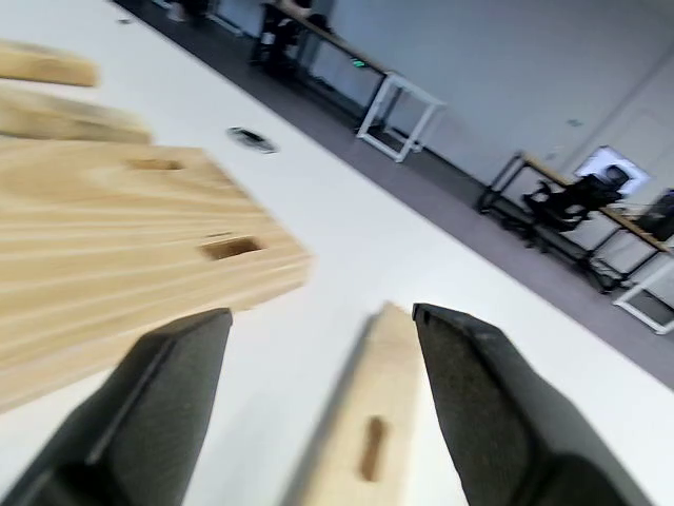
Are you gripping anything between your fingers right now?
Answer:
No, they look open and empty
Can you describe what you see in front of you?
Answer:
Several pale pieces, including a wide flat board with slots cut into it and a narrow strip with a slot, lie on a white tabletop between and beside my two dark gripper fingers. Beyond the table is a room with a grey floor, pale walls, desks, a dark chair and a lit screen. The view is tilted, and parts of it are blurry.
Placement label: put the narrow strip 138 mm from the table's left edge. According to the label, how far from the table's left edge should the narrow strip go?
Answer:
138 mm
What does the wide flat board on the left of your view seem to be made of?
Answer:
Light-coloured wood
The spot at x=10, y=69 vs the point at pixel x=369, y=444: is the first one nearer the camera? Reply YES or NO.
Answer:
NO
